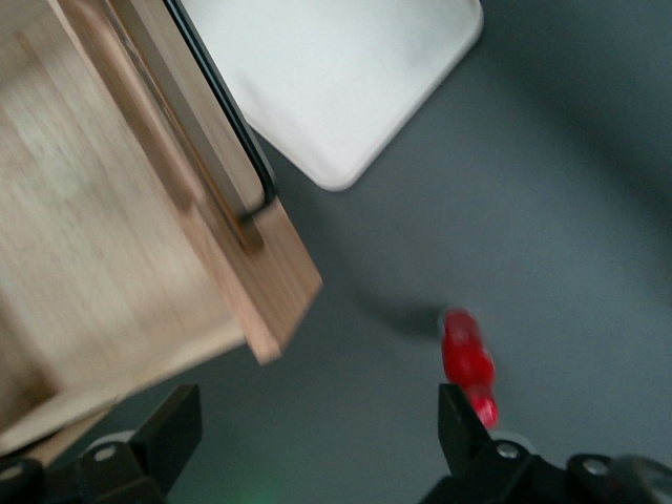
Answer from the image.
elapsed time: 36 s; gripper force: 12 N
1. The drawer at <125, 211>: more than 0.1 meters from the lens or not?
yes
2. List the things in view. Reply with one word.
unclear
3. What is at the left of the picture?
an open wooden drawer
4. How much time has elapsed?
36 s
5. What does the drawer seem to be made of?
light-coloured wood
